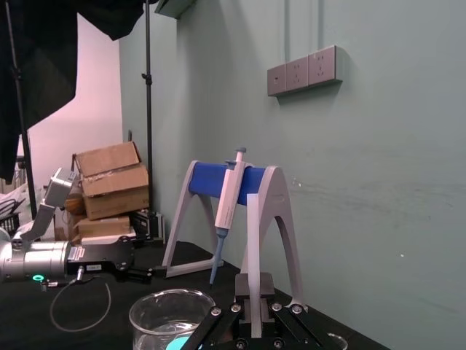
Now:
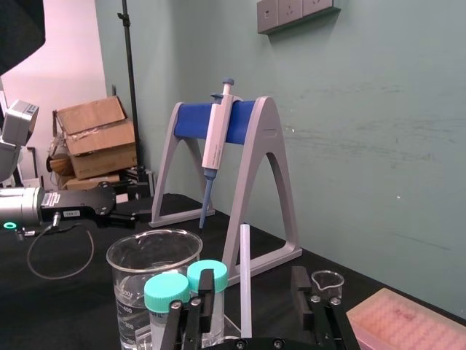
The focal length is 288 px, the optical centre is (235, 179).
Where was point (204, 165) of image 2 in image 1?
[216, 224]
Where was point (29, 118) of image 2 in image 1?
[69, 185]
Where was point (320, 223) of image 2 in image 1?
[326, 276]
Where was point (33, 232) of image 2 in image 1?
[56, 283]
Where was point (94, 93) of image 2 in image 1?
[111, 135]
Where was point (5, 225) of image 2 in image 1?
[34, 277]
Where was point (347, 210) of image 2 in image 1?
[353, 265]
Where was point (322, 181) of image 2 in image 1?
[327, 235]
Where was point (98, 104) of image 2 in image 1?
[115, 149]
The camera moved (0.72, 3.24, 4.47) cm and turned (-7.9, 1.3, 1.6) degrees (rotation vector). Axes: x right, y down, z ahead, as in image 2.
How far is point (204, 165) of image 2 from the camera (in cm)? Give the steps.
In image 1: (216, 224)
Lens distortion: small
With the camera's turn undone = (216, 224) rotated by (7.9, -1.3, -1.6) degrees = (210, 185)
Disparity in y = 185 − 165 = 20 px
Pixels from centre = 185 − 179 = 6 px
Depth = (focal length × move down − pixels from centre × move ahead) / disparity = (288 × 3.24 − 6 × 4.47) / 20 = (933.12 − 26.82) / 20 = 906.3 / 20 = 45.3 cm
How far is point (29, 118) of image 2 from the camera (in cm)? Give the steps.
In image 1: (69, 185)
Lens distortion: small
With the camera's turn undone = (69, 185) rotated by (7.9, -1.3, -1.6) degrees = (59, 150)
Disparity in y = 150 − 118 = 32 px
Pixels from centre = 150 − 179 = -29 px
Depth = (focal length × move down − pixels from centre × move ahead) / disparity = (288 × 3.24 − (-29) × 4.47) / 32 = (933.12 − (-129.63)) / 32 = 1062.75 / 32 = 33.2 cm
